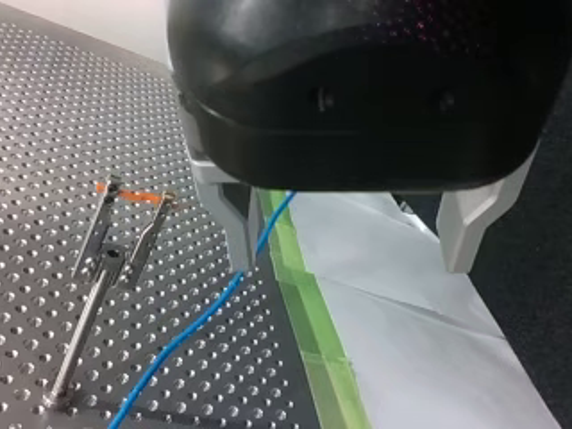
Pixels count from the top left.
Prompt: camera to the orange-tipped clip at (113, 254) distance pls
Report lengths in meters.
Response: 0.286 meters

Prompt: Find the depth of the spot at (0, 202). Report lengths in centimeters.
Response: 46.3 centimeters

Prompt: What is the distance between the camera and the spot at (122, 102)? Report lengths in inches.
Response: 28.0 inches

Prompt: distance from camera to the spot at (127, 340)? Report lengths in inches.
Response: 16.0 inches

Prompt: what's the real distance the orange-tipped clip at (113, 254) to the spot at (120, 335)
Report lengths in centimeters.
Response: 14.8 centimeters

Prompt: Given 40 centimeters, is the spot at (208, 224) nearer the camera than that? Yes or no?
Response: no

